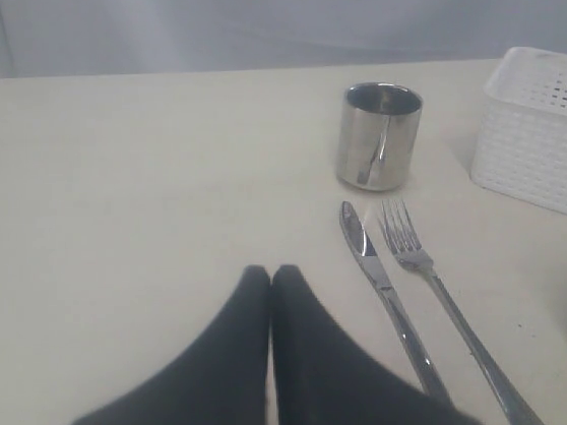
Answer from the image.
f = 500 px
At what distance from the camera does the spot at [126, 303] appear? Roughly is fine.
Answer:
Somewhere near 35 cm.
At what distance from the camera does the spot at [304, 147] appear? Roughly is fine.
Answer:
Somewhere near 52 cm.
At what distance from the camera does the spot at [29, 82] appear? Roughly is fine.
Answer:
Somewhere near 64 cm.
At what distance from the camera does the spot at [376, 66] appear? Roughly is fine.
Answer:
Somewhere near 72 cm.
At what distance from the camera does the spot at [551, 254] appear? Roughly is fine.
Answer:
Somewhere near 40 cm.
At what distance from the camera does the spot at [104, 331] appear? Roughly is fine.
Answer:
Somewhere near 33 cm.
